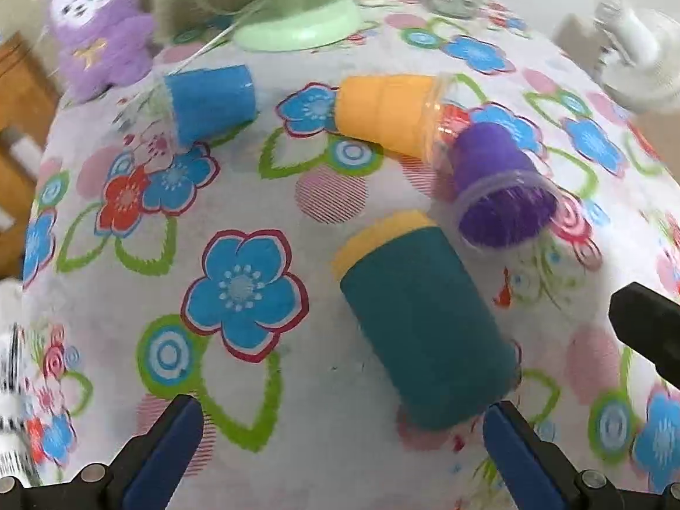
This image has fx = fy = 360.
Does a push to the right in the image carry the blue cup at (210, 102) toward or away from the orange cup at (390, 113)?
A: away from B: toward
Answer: B
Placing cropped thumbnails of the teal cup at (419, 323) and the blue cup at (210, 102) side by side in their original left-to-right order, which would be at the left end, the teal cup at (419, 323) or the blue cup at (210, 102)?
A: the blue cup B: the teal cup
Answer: A
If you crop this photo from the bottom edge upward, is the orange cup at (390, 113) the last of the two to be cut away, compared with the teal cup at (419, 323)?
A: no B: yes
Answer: B
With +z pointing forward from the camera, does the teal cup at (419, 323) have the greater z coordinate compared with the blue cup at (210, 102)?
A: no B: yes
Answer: A
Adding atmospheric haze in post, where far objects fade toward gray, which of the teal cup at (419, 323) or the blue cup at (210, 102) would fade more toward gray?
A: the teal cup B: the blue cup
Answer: B
